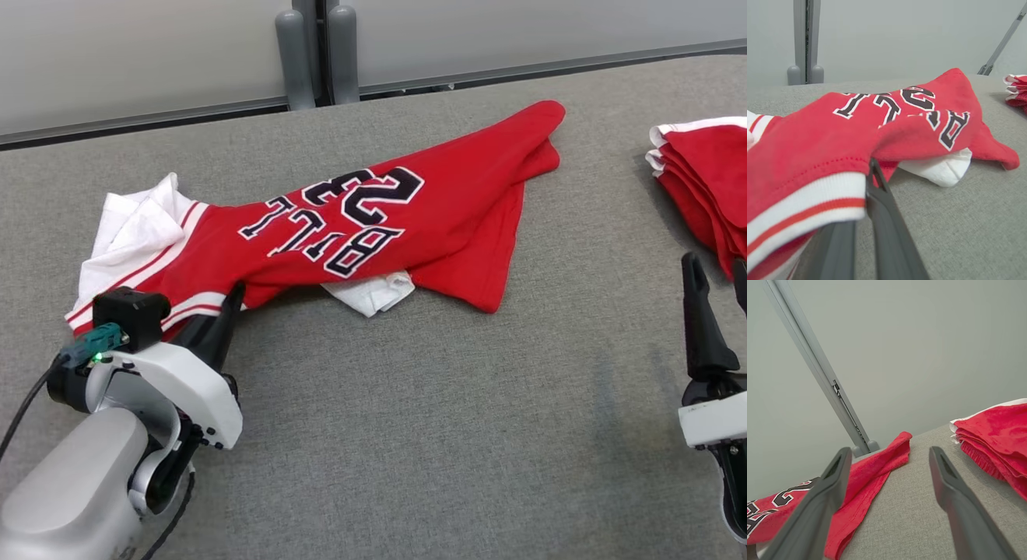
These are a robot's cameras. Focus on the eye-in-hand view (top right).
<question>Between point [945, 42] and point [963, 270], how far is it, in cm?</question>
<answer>81.2</answer>
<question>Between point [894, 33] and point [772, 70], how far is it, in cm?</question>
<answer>39.3</answer>
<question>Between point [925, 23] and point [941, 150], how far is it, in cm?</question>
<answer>65.6</answer>
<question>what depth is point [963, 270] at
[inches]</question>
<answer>5.7</answer>
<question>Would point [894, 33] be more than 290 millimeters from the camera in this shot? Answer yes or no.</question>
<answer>Yes</answer>
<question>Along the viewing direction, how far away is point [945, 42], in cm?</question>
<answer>77.3</answer>
